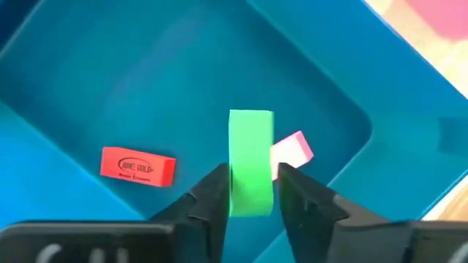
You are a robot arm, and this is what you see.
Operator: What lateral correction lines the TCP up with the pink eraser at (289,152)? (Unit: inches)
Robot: Right: 1.1 inches
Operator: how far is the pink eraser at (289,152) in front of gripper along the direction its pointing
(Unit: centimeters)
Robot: 5.2 centimeters
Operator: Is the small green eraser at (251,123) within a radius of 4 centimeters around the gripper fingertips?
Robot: Yep
